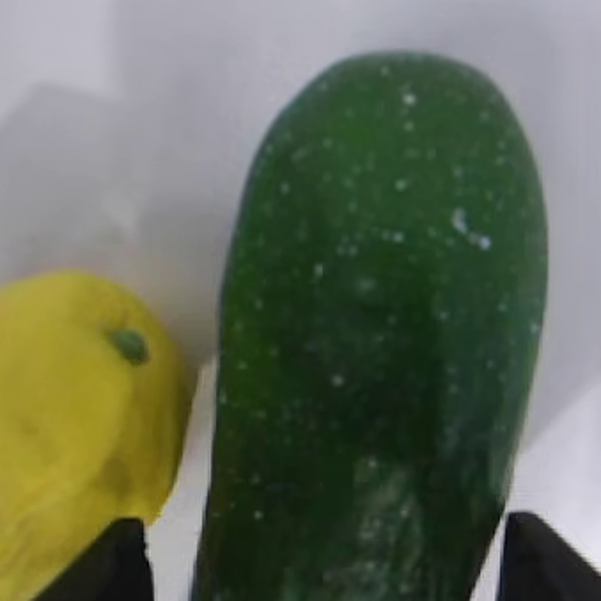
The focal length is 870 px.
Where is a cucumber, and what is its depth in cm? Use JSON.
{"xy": [387, 275], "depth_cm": 10.0}
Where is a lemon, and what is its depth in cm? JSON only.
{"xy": [25, 426], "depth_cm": 11.8}
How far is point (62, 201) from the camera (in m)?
0.144
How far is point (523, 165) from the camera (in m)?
0.105
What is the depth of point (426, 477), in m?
0.106
